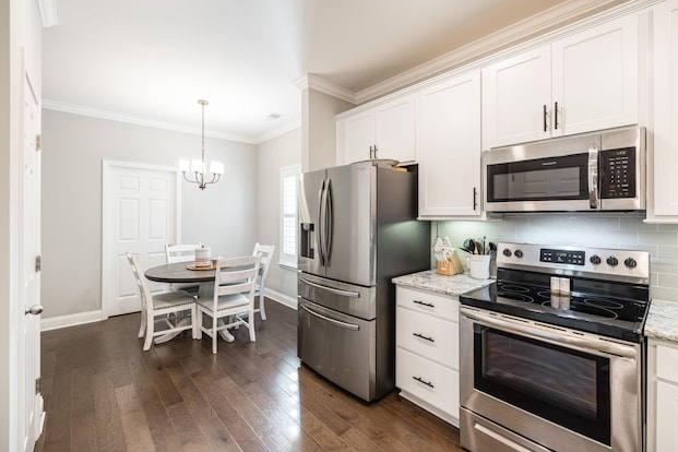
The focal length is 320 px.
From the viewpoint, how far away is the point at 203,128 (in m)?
4.62

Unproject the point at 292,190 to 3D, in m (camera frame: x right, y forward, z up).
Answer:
(-0.73, 4.97, 0.56)

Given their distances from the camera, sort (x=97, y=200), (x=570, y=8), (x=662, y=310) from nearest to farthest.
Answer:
(x=662, y=310)
(x=570, y=8)
(x=97, y=200)

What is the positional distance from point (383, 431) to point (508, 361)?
0.93 m

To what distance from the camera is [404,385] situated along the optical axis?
2.37m

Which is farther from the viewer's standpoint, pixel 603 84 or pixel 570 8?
pixel 570 8

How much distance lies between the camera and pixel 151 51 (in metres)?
2.76

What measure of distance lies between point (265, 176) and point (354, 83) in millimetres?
2702

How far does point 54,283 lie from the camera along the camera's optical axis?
12.9 ft

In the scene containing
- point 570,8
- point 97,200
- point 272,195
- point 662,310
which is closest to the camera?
point 662,310

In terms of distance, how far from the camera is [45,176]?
152 inches

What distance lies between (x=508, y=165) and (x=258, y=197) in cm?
452

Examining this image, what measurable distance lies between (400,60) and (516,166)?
59.7 inches

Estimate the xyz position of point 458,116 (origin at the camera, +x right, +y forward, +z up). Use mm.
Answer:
(881, 2328, 811)

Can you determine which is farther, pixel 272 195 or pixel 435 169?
pixel 272 195

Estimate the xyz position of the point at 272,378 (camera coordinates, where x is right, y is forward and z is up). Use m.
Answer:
(-0.58, 2.77, -1.32)

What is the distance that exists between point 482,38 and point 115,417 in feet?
12.9

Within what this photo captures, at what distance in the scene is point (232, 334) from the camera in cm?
379

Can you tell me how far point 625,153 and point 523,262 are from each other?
84 cm

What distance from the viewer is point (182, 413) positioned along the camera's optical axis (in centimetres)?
228

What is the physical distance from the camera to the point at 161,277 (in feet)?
10.6

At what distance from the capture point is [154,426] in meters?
2.14

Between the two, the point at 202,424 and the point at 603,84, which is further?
the point at 202,424
